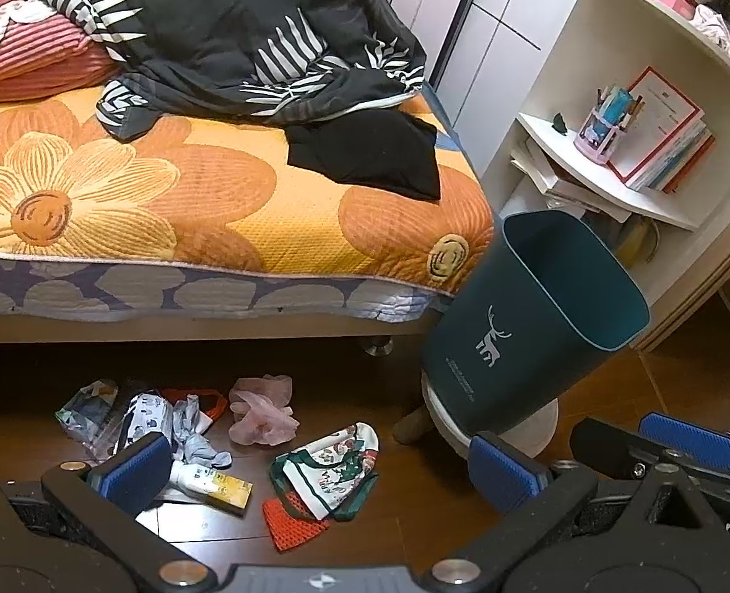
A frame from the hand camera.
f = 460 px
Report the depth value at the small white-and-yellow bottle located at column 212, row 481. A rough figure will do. 65cm
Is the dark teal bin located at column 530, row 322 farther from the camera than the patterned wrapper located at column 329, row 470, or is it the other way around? the patterned wrapper
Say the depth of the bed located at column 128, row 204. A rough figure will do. 49cm
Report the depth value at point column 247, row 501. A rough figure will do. 69cm
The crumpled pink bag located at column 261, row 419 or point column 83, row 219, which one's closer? point column 83, row 219
